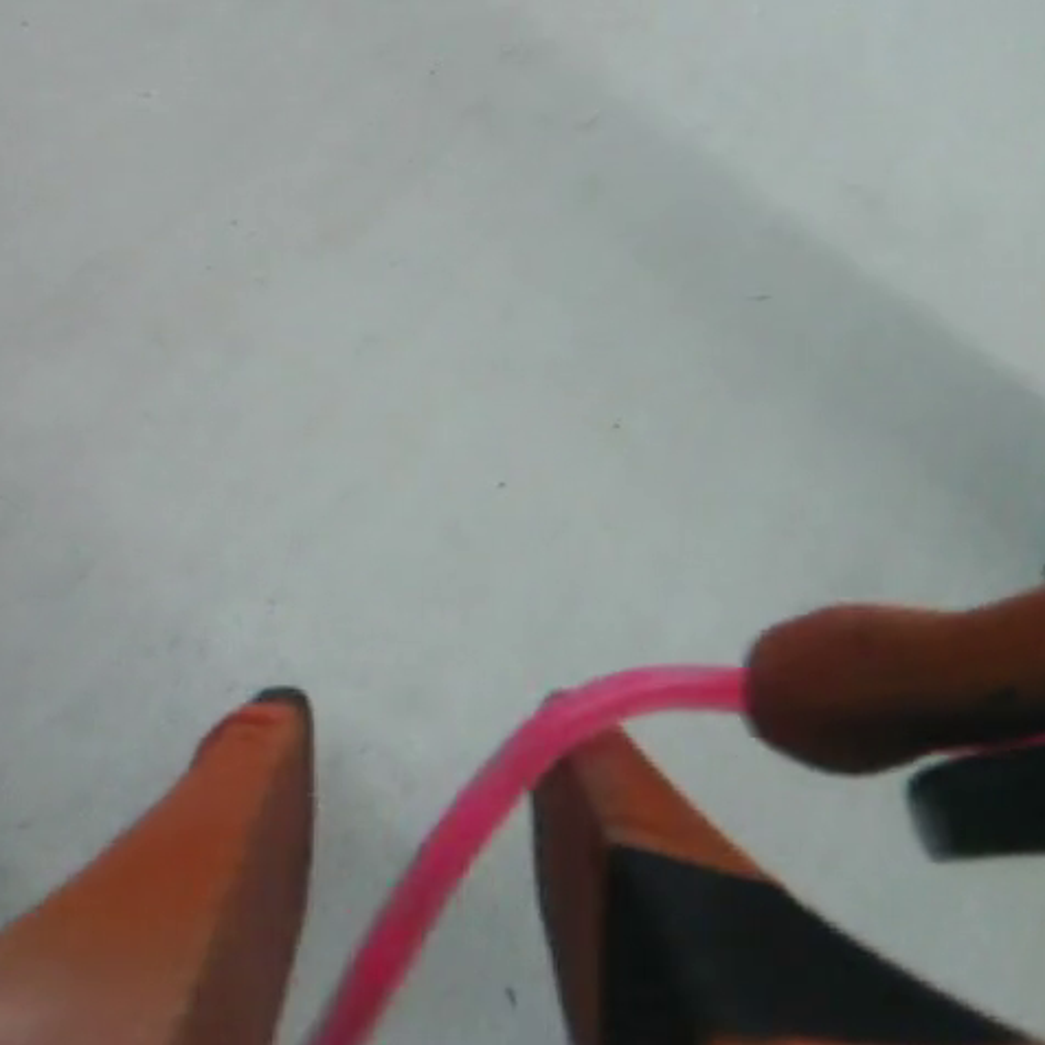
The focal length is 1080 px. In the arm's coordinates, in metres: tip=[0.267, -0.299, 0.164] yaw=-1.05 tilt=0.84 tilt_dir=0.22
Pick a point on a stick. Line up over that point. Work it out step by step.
Stick: at (466, 859)
Going straight down, the gripper lands at: (216, 876)
Gap right in the image ≈ 0.059 m
Gap up in the image ≈ 0.005 m
Image right, in the arm's axes = (cos(yaw), sin(yaw)) = (cos(-1.05), sin(-1.05)) = (0.498, -0.867)
Image up, in the arm's axes = (-sin(yaw), cos(yaw)) = (0.867, 0.498)
Move = gap right × image right + gap up × image up = 0.059 × (0.498, -0.867) + 0.005 × (0.867, 0.498) = (0.034, -0.049) m
Target = tip + move = (0.267, -0.299) + (0.034, -0.049) = (0.301, -0.348) m
Length of the move = √(0.034² + (-0.049)²) = 0.060 m
Lined up to begin with (within 0.02 m)? 0.060 ≥ 0.02, so no
